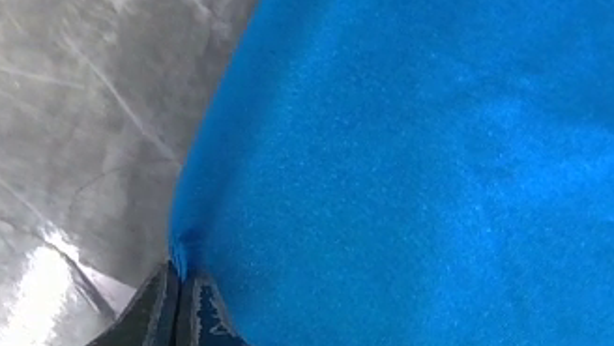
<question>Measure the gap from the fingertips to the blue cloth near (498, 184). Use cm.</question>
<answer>6.9cm.</answer>
